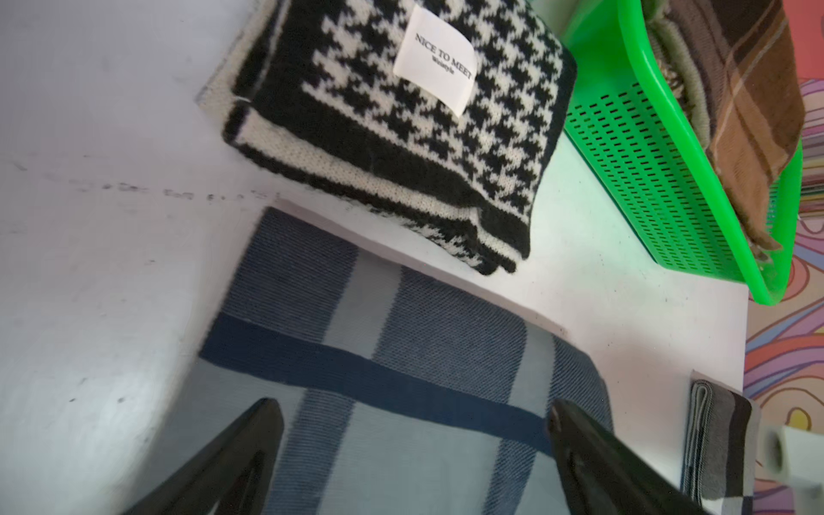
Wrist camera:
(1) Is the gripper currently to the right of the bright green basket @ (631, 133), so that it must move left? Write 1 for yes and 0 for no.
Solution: 0
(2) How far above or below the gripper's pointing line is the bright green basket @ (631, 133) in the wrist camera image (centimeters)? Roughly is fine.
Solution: Up by 6 centimeters.
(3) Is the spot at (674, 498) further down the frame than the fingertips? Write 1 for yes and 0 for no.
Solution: 1.
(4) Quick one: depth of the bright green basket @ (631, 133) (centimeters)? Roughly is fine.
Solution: 24 centimeters.
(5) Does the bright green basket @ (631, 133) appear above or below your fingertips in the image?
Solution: Above.
